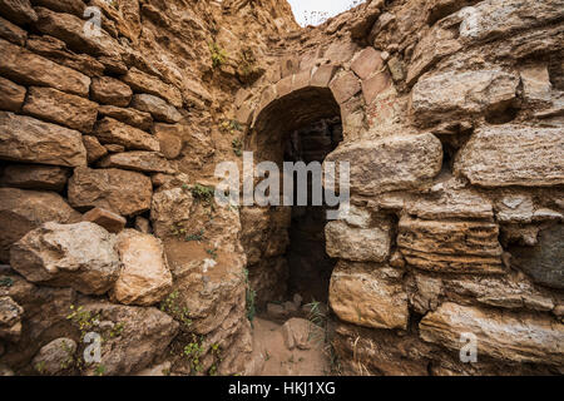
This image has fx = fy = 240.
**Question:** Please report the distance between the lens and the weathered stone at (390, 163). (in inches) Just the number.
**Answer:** 45.6

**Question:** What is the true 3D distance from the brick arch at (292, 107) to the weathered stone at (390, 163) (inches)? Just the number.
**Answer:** 39.3

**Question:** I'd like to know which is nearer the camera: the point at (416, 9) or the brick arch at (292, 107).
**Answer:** point at (416, 9)

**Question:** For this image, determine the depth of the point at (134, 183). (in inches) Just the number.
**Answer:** 43.8

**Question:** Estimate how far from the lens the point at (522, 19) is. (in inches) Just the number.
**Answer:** 39.3

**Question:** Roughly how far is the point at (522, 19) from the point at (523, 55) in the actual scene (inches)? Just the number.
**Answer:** 5.7

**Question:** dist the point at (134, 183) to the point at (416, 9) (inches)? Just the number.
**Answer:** 63.9

